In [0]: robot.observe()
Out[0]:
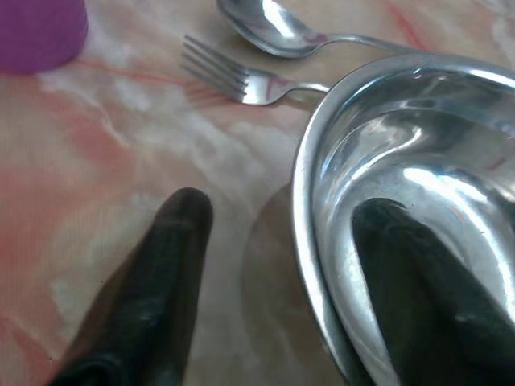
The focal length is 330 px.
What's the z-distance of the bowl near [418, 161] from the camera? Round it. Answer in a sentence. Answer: The estimated depth of the bowl near [418, 161] from the camera is 15 cm.
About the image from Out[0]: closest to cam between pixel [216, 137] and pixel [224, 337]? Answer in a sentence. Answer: Comparing pixel [216, 137] and pixel [224, 337], the smaller distance from the camera belongs to pixel [224, 337].
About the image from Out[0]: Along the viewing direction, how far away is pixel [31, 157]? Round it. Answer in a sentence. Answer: Along the camera's viewing axis, pixel [31, 157] is 13 cm out.
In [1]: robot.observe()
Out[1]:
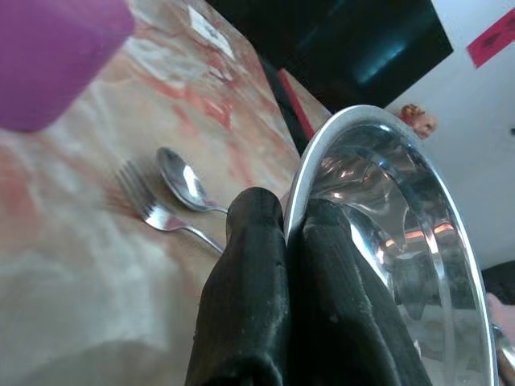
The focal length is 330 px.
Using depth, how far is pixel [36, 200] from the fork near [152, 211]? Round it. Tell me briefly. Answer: Straight-line distance, pixel [36, 200] to the fork near [152, 211]: 7 cm.
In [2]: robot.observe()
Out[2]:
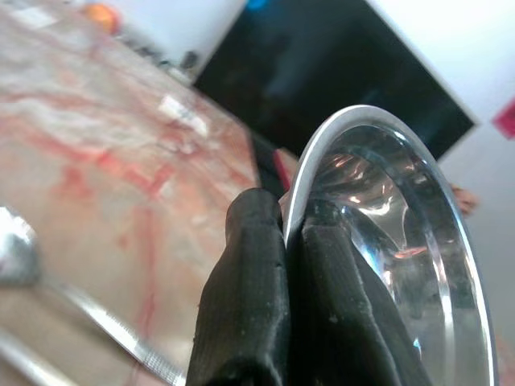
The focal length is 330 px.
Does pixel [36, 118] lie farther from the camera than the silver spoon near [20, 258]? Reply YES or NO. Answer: YES
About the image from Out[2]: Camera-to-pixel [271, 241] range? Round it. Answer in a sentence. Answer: The range from the camera to pixel [271, 241] is 7 cm.
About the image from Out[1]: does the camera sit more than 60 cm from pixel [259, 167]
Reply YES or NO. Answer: NO
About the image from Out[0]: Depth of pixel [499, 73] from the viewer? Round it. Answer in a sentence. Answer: The distance between the lens and pixel [499, 73] is 12 cm.
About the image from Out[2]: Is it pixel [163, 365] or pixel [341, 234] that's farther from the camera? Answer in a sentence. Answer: Checking pixel [163, 365] against pixel [341, 234], the farther from the camera turns out to be pixel [163, 365].
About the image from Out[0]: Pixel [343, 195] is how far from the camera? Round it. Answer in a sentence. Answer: Looking through the camera, pixel [343, 195] is about 15 cm away.
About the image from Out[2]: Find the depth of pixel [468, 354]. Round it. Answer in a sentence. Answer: Measured from the camera, pixel [468, 354] is 16 cm away.
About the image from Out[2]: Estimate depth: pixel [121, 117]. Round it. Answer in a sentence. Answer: The picture puts pixel [121, 117] at a depth of 42 cm.
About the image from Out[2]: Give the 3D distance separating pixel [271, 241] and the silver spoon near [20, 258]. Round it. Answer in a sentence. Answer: In the real scene, pixel [271, 241] and the silver spoon near [20, 258] are separated by 18 cm, point to point.
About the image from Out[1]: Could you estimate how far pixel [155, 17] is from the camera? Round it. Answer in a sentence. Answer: Seen from the camera, pixel [155, 17] lies at a depth of 44 cm.
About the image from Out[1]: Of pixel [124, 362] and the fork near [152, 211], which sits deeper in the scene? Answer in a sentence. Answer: When pixel [124, 362] and the fork near [152, 211] are compared by camera distance, the farther is the fork near [152, 211].
